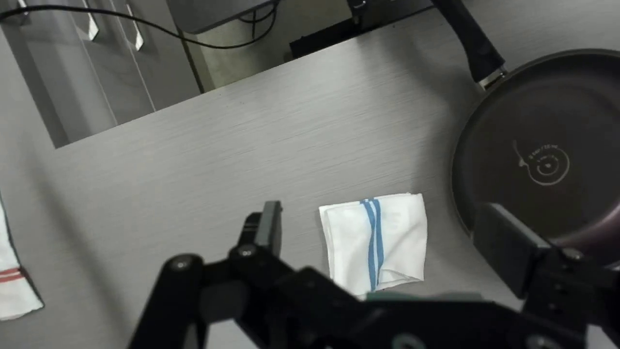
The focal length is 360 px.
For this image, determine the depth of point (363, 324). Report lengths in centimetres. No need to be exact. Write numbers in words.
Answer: eight centimetres
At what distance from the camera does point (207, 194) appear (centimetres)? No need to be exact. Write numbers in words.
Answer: sixty-two centimetres
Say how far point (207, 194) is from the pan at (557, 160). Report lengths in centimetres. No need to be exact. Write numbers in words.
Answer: fifty-six centimetres
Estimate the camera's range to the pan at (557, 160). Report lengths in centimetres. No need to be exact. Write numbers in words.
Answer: fifty-three centimetres
